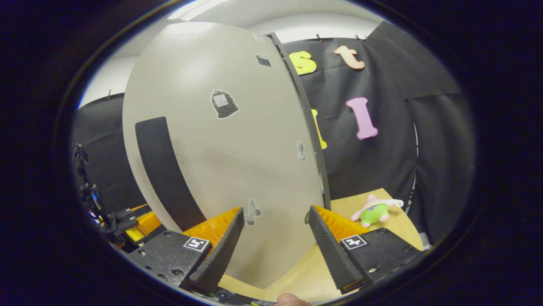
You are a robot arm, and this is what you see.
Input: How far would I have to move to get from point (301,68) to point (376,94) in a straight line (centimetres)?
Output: 57.1
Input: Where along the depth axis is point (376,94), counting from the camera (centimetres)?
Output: 63.6
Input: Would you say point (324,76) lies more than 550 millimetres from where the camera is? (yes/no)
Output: yes
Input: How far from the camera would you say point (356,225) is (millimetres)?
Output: 87
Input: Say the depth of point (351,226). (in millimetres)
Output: 88
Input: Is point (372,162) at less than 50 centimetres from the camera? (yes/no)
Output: no
